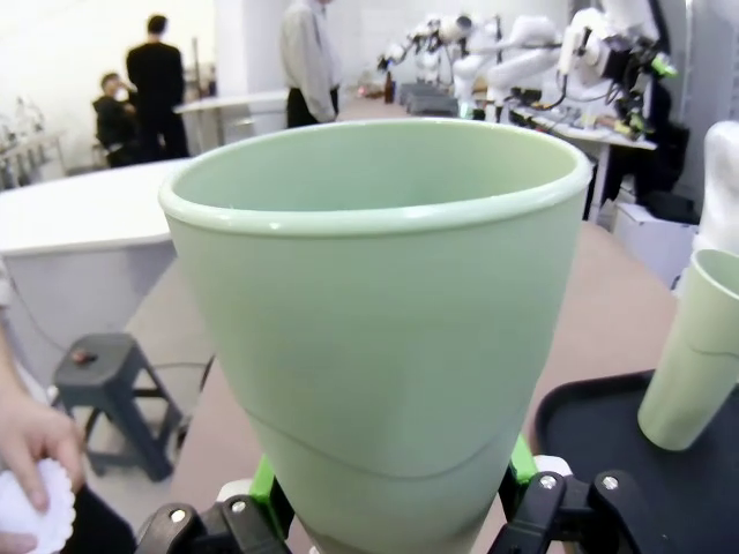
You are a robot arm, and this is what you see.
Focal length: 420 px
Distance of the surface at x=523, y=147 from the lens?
9.1 cm
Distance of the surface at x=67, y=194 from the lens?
101.2 cm
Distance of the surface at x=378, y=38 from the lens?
414.5 cm
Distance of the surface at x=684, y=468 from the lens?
25.8 cm
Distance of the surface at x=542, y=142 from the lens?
8.4 cm
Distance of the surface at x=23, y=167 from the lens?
350.4 cm
